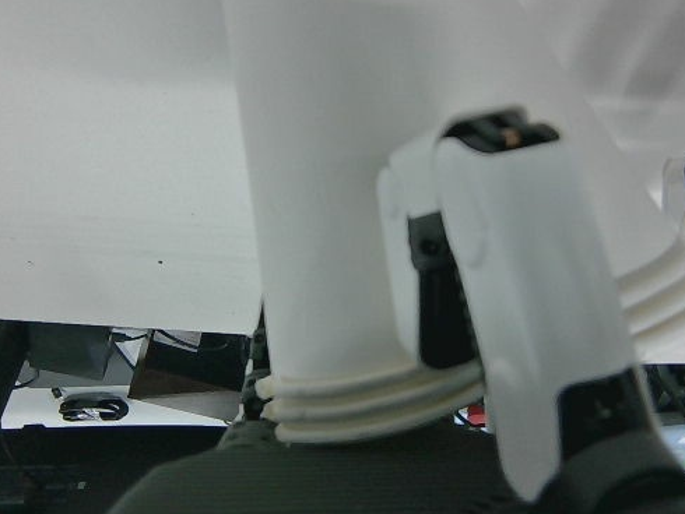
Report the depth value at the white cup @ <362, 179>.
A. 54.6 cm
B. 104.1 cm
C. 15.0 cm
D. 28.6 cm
C
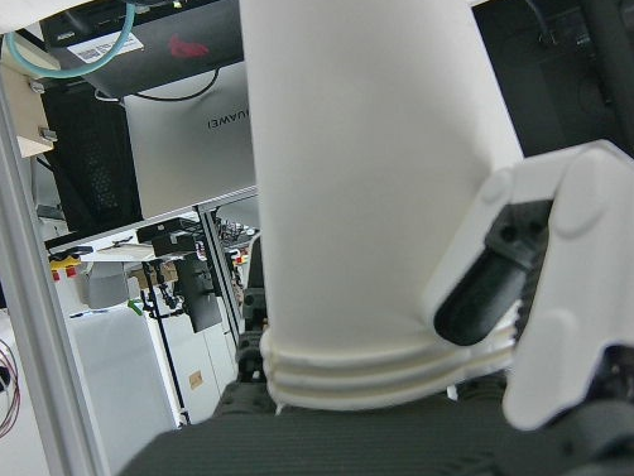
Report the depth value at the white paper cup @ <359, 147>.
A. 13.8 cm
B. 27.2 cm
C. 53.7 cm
A
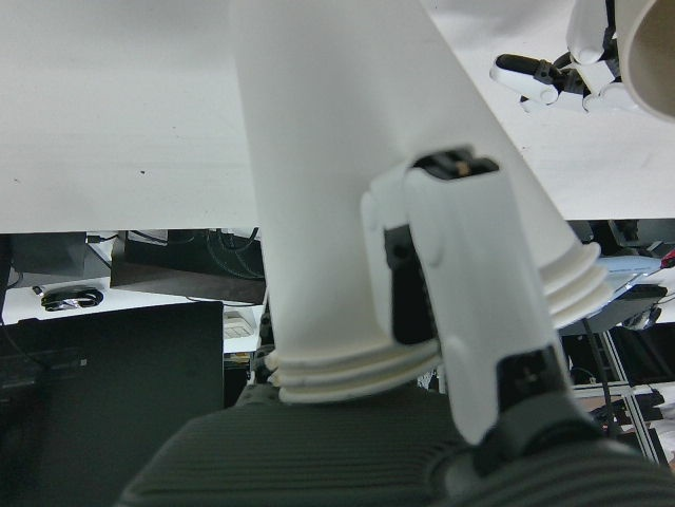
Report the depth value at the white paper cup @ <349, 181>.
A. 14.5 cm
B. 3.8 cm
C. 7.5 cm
A
